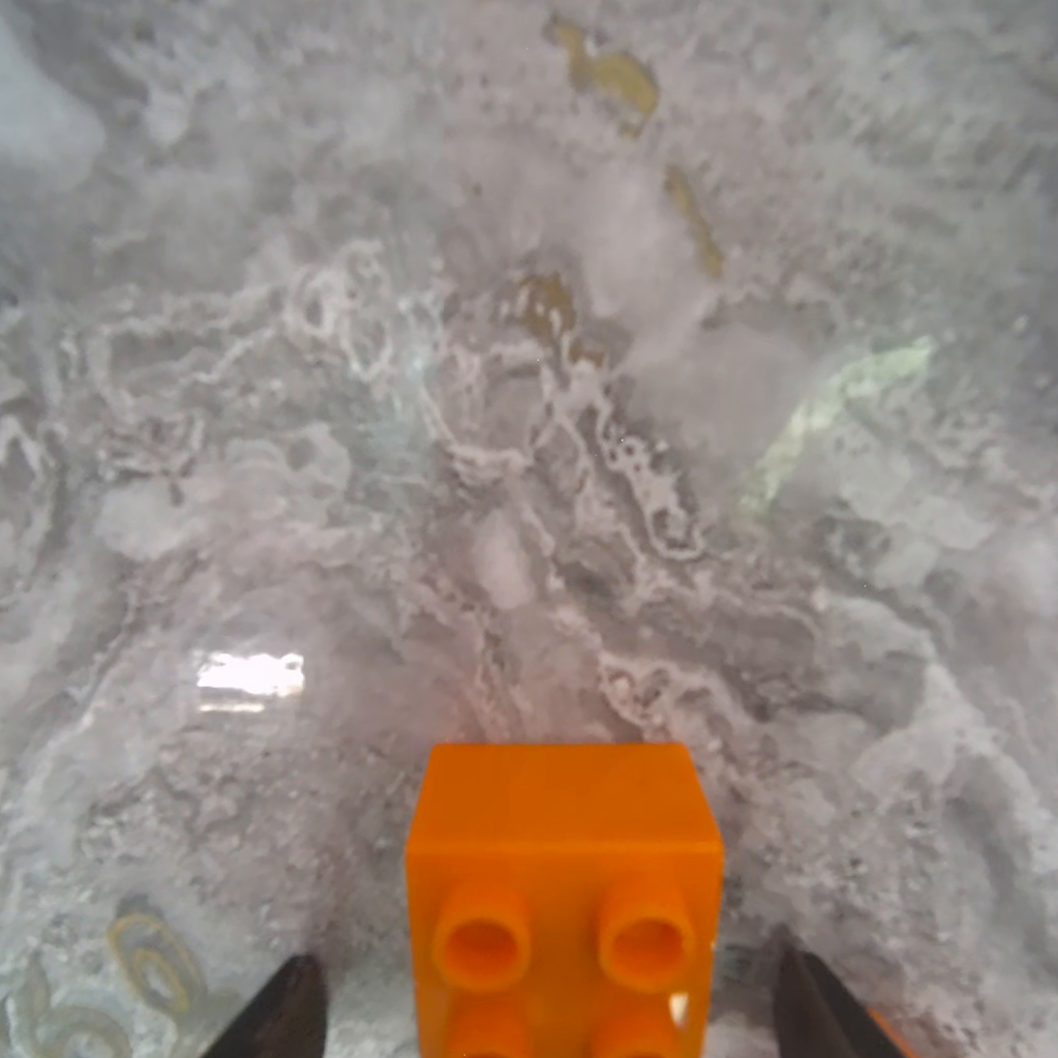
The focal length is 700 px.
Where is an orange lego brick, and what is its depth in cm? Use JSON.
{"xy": [561, 961], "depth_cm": 7.3}
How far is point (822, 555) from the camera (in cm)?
8.0
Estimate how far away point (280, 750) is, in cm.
8.7
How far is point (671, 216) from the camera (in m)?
0.07
